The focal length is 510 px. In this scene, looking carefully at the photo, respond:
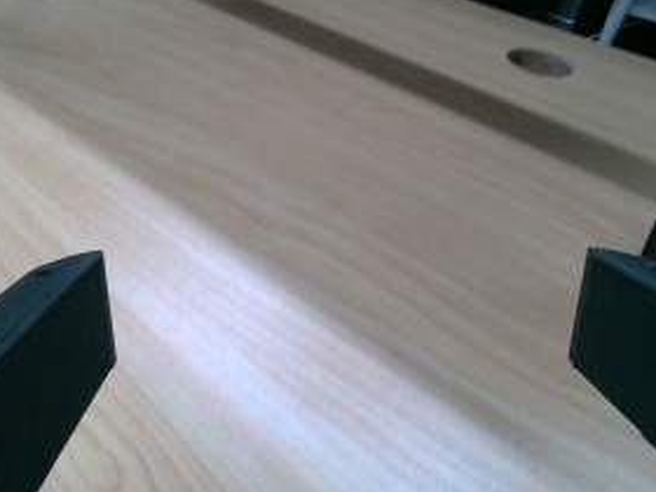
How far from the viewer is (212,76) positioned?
1.043 feet

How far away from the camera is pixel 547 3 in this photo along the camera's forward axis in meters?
2.081

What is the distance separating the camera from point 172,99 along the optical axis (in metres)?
0.291

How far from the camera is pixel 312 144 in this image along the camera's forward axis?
0.917 ft

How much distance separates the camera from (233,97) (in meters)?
0.303

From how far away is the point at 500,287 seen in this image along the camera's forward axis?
0.732ft

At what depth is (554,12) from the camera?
209.1 centimetres

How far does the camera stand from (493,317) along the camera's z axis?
209 millimetres

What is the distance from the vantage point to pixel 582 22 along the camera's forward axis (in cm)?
204.1
